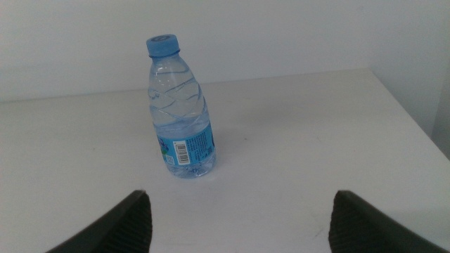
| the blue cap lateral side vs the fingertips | left |
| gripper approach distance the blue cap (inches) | 9 |
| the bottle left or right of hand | left |
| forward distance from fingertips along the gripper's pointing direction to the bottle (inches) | 9 |
